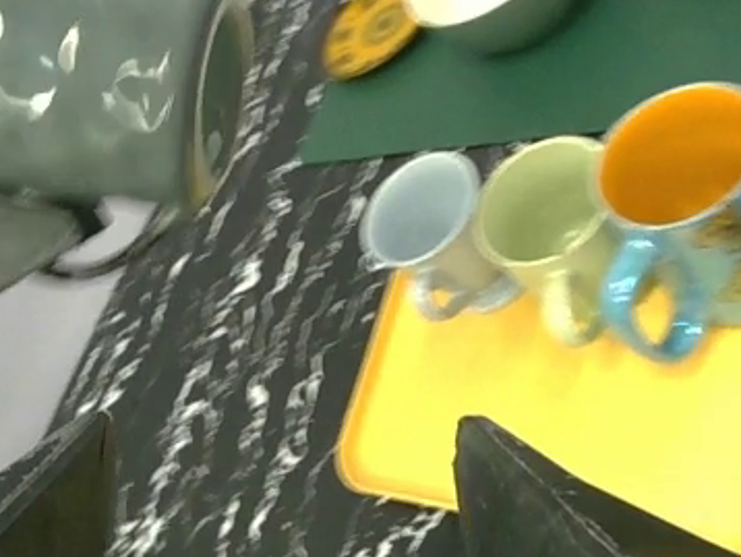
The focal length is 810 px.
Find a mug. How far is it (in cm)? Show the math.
Location: (694, 174)
Endpoints: (652, 98), (725, 324)
Size in pixels = √((725 − 652)² + (324 − 98)²) = 237 px
Real size ≈ 13.0 cm
Depth = focal length × real size / size in pixels = 810 × 13.0 / 237 = 44.4 cm
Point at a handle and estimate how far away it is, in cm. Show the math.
Location: (570, 313)
Endpoints: (551, 276), (584, 343)
Size in pixels = √((584 − 551)² + (343 − 276)²) = 75 px
Real size ≈ 4.1 cm
Depth = focal length × real size / size in pixels = 810 × 4.1 / 75 = 44.3 cm
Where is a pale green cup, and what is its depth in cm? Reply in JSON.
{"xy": [543, 230], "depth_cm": 53.2}
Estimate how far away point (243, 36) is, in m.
0.283
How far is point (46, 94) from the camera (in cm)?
25.3
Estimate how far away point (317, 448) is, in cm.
62.8
